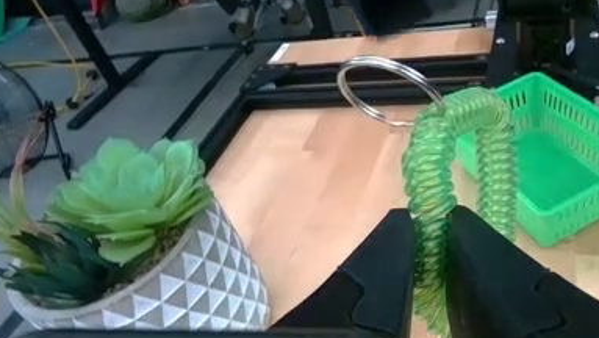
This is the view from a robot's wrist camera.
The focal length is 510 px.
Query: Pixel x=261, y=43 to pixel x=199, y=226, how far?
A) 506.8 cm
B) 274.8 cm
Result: B
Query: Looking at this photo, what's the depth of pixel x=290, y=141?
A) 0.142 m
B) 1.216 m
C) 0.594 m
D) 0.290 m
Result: C
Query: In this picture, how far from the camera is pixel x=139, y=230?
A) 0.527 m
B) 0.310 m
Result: B
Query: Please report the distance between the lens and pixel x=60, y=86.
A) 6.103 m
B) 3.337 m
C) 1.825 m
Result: B
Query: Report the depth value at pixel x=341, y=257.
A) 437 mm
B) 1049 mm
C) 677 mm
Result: A
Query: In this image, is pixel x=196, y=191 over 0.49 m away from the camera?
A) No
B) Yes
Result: A
